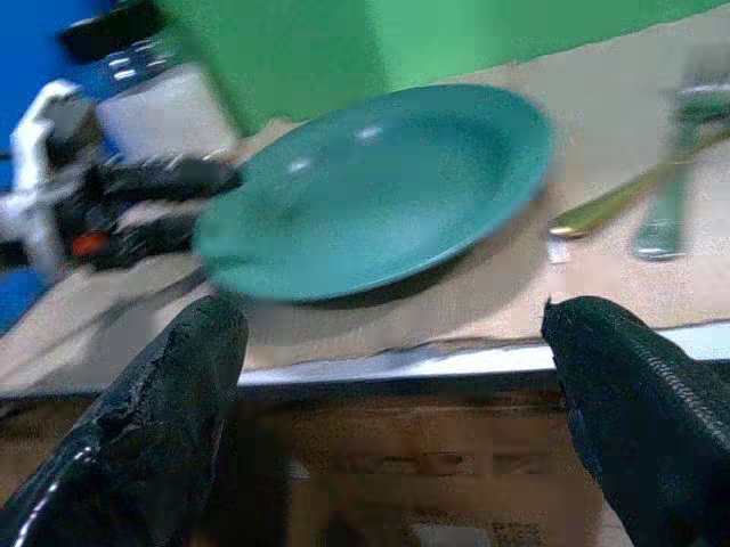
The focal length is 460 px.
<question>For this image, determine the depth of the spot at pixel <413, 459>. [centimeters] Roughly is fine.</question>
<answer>The depth of the spot at pixel <413, 459> is 48 cm.</answer>
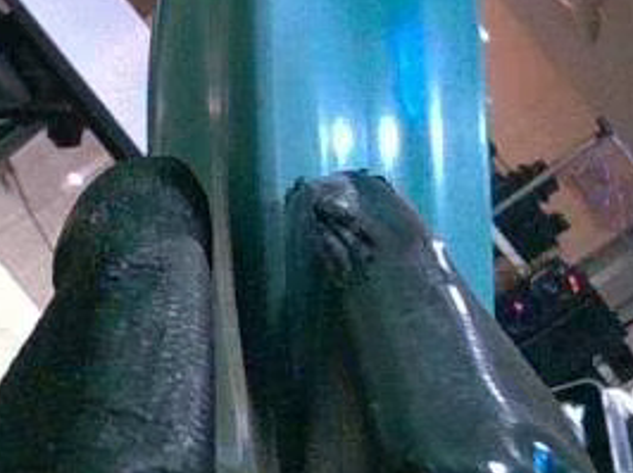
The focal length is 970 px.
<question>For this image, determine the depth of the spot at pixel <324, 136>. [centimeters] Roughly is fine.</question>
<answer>The depth of the spot at pixel <324, 136> is 20 cm.</answer>
